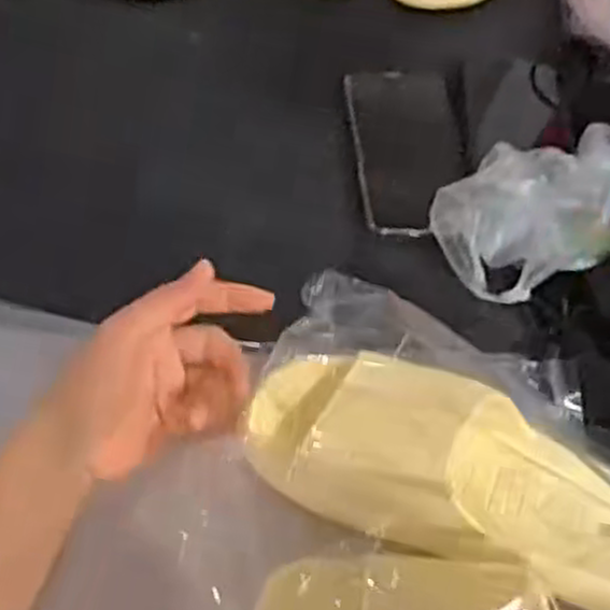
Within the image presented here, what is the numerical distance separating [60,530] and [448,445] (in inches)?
7.49

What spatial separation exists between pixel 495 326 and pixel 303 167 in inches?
6.99

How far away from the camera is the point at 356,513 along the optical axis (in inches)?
15.48

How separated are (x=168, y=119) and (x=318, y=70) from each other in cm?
12.8

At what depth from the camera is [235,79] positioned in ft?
2.156

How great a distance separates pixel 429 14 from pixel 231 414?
476 mm

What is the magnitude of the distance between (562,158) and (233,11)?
12.20 inches

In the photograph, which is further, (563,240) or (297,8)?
(297,8)

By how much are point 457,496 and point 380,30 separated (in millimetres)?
471

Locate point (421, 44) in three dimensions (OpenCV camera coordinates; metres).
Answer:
(0.092, -0.209, 0.725)

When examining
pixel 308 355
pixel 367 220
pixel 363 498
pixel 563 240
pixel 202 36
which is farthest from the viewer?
pixel 202 36

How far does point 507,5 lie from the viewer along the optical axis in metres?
0.767

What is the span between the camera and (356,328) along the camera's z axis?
0.476 meters

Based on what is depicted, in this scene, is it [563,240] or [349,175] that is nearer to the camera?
[563,240]

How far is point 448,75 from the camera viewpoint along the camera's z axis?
27.38 inches

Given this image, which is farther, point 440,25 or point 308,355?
point 440,25

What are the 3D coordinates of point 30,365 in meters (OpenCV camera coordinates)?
(-0.162, 0.035, 0.481)

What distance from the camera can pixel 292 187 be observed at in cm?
60.6

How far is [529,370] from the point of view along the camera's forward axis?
0.518m

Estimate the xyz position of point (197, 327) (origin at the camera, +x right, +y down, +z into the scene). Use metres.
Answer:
(-0.057, 0.012, 0.443)

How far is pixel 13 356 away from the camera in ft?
1.549

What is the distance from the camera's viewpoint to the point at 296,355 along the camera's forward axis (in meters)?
0.467

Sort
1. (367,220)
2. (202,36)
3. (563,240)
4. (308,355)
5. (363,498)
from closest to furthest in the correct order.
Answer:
(363,498), (308,355), (563,240), (367,220), (202,36)
